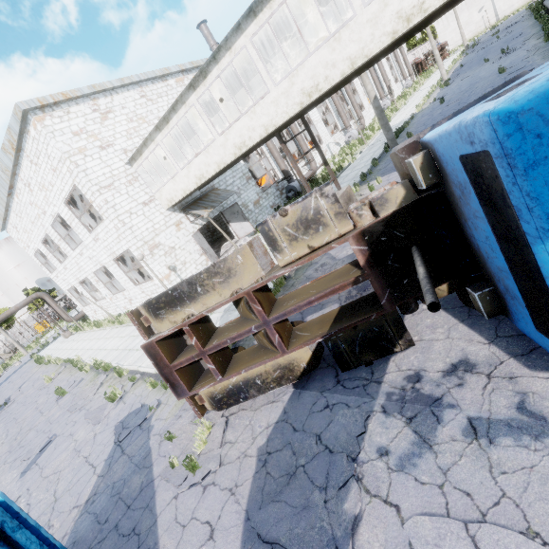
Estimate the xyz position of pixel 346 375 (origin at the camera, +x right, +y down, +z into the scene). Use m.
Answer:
(1.31, 1.84, 5.57)

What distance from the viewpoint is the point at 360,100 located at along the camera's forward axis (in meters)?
38.6

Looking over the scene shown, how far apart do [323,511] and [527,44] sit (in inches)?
1331

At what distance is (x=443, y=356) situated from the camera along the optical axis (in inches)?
189

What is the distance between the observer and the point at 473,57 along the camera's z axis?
36039mm

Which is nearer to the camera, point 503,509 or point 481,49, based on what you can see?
point 503,509

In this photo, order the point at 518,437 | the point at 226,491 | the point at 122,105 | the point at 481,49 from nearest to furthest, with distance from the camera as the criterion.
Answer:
the point at 518,437
the point at 226,491
the point at 122,105
the point at 481,49

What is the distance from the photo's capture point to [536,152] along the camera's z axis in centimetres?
234

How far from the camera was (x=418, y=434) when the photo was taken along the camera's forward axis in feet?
13.2

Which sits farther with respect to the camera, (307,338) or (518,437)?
(307,338)

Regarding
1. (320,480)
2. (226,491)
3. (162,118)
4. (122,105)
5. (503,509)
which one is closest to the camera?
(503,509)

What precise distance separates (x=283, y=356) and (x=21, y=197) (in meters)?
23.0

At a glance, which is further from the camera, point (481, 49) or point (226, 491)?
point (481, 49)

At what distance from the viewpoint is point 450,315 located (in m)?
5.41

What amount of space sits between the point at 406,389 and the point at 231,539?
328 centimetres

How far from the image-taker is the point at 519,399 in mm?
3735

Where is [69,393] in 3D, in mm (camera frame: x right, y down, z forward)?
(-9779, 5653, 14164)

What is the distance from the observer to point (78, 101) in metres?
14.7

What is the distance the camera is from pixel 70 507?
6748 millimetres

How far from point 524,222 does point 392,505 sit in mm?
3323

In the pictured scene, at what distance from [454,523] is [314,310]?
533 centimetres

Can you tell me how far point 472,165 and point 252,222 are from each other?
18512 mm

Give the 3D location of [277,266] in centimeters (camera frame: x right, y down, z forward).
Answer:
(5, -14, 576)
